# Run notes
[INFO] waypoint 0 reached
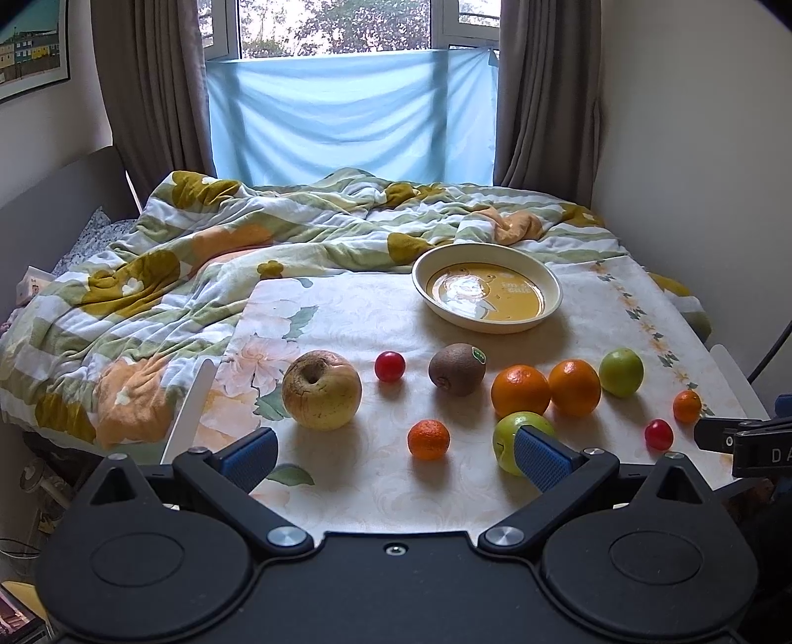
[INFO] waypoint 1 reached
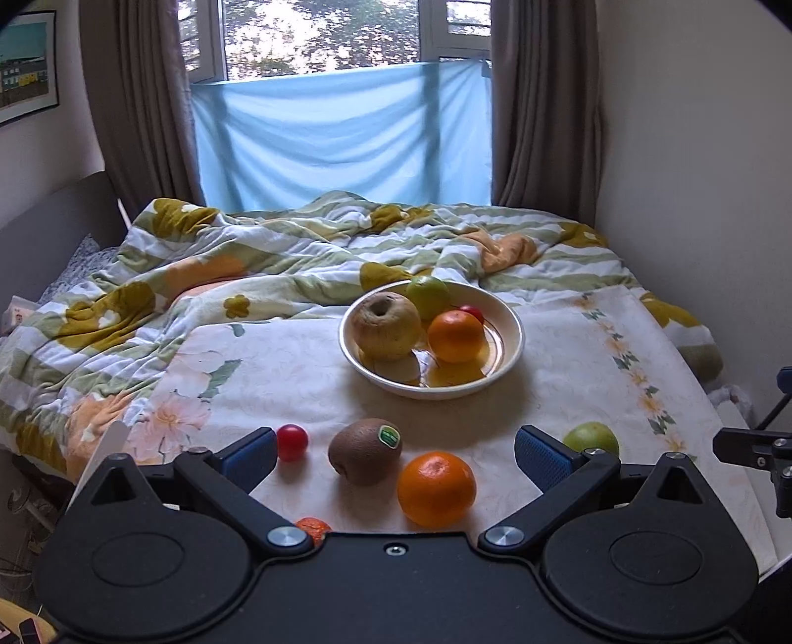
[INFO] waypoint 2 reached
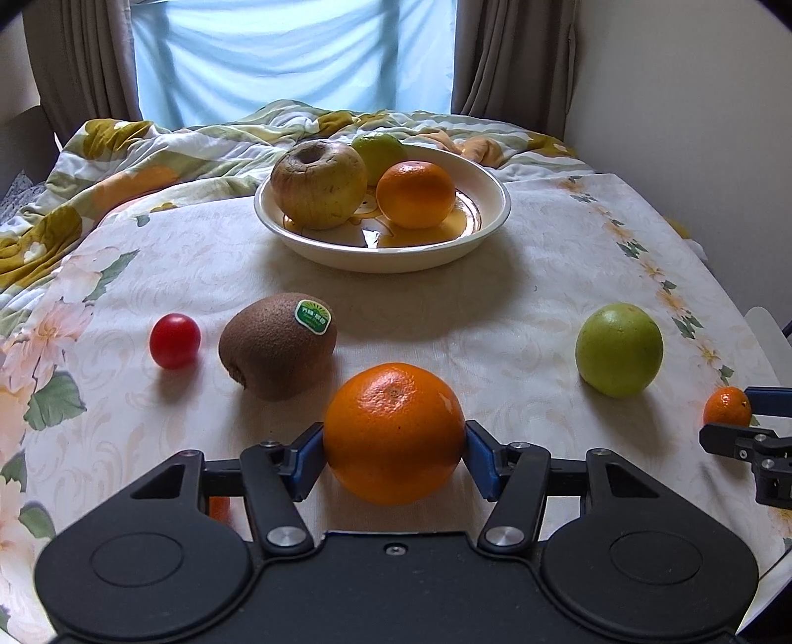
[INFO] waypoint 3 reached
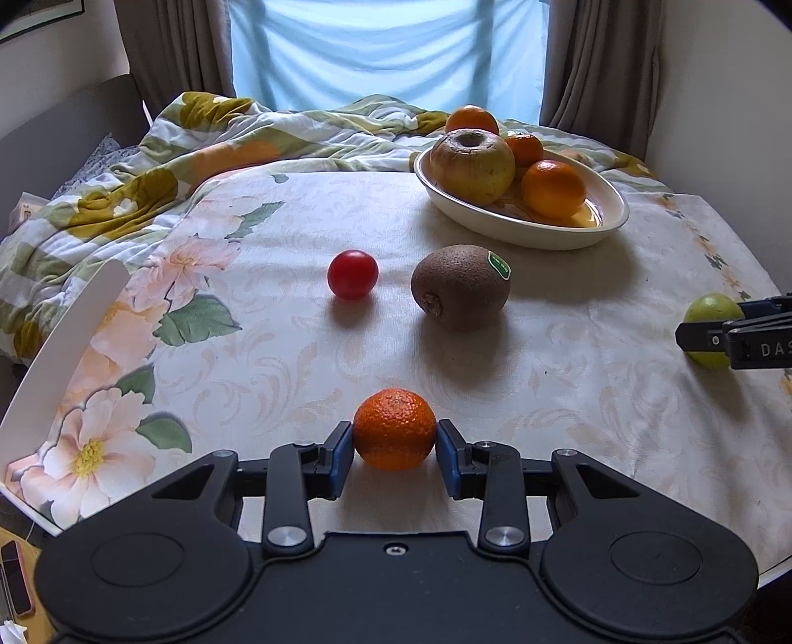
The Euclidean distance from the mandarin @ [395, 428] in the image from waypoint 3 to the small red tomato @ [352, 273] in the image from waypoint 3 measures 11.4 centimeters.
